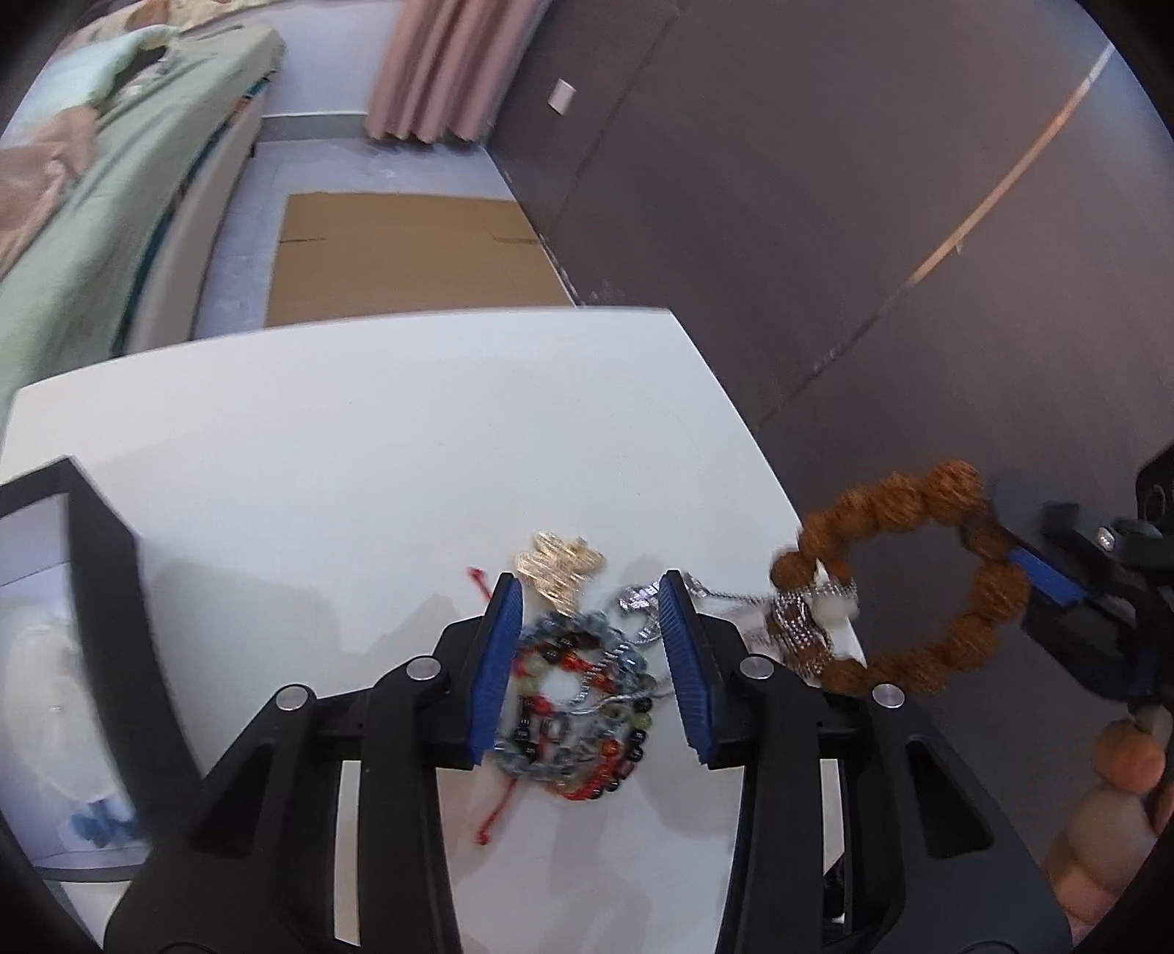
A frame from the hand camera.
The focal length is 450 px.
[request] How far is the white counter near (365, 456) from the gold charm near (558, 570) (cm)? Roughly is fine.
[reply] ~9 centimeters
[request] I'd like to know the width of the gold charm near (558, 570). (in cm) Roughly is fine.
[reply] ~3 centimeters
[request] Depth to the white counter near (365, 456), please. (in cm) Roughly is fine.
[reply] ~17 centimeters
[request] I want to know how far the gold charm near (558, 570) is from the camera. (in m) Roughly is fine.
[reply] ~0.19 meters
